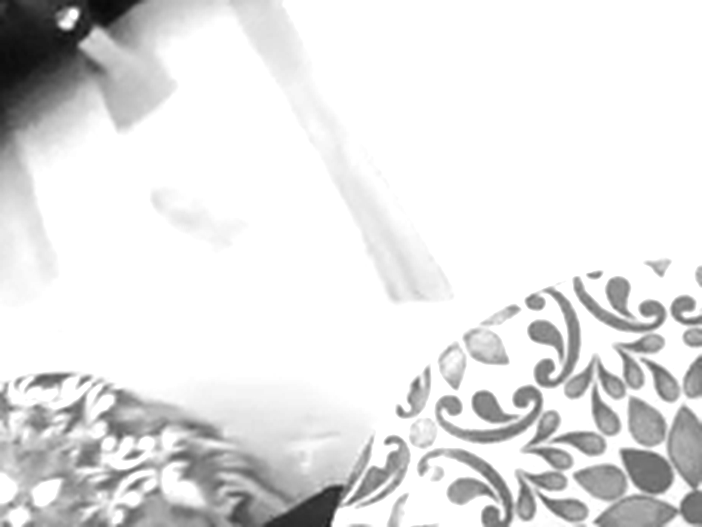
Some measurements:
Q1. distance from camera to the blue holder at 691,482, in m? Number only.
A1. 0.076

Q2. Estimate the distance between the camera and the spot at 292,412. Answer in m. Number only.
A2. 0.167

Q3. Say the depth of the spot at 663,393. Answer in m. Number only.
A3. 0.078

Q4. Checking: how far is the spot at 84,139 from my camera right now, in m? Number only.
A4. 0.490

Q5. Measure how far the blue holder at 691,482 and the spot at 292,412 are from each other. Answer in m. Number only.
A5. 0.098

